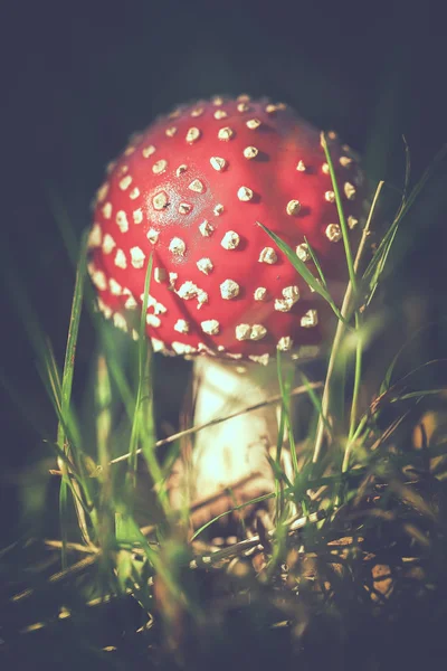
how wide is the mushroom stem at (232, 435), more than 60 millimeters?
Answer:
no
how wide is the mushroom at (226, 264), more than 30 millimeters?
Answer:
yes
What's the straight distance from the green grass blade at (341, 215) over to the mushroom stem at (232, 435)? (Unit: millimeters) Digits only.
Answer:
78
